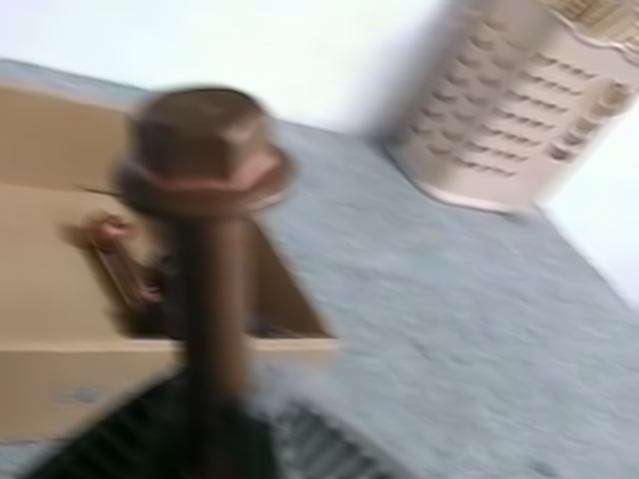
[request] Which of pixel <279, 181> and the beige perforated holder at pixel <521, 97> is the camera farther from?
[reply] The beige perforated holder at pixel <521, 97>
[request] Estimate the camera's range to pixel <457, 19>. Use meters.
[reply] 0.646 m
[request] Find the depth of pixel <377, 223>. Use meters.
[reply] 0.588 m
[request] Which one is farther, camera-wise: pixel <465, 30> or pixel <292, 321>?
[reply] Pixel <465, 30>
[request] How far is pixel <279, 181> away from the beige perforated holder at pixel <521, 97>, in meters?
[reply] 0.551 m
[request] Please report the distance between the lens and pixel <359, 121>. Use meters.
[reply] 0.669 m
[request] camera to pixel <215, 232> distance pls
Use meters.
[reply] 0.096 m
